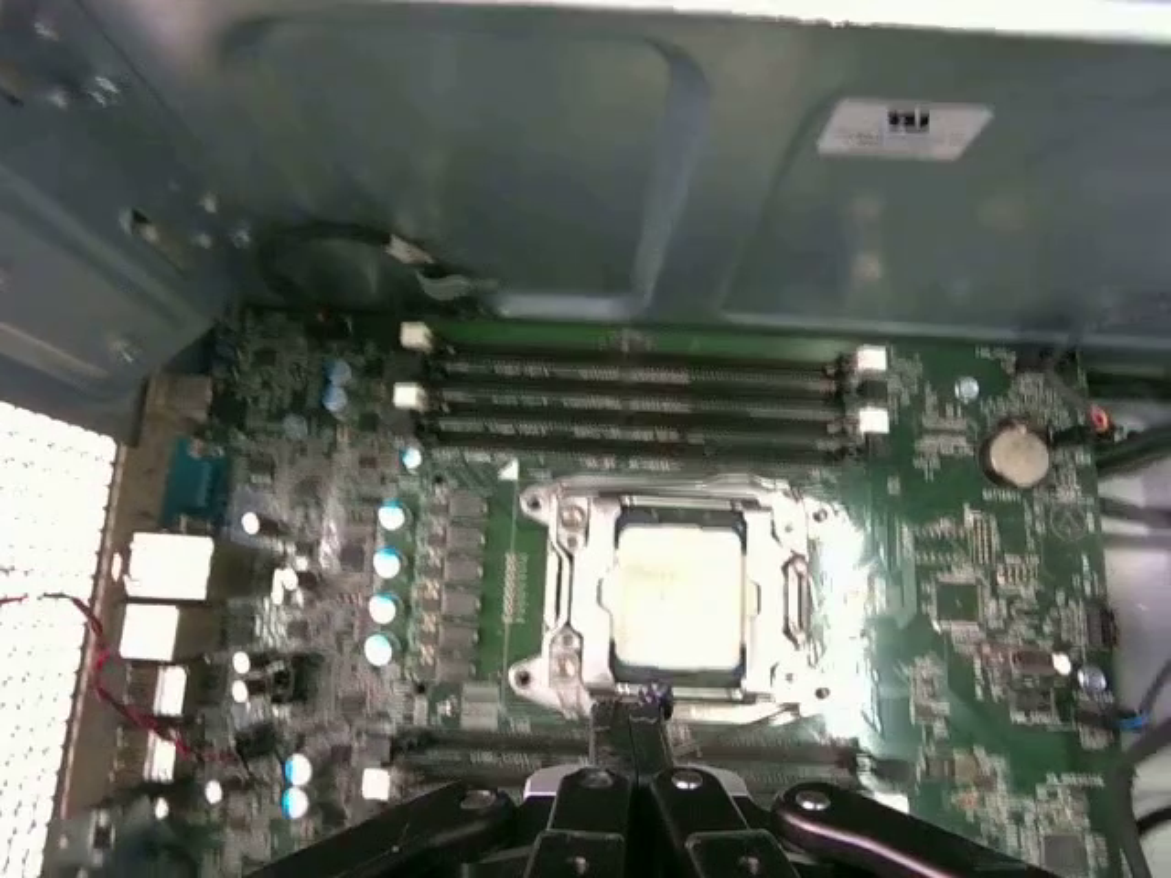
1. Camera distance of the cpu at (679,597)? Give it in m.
0.228 meters
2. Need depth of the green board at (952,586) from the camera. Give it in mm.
239 millimeters
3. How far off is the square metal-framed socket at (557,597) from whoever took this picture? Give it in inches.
9.2 inches
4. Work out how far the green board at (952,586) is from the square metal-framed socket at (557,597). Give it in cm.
13.1 centimeters
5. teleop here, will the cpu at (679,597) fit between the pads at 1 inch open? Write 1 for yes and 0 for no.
0
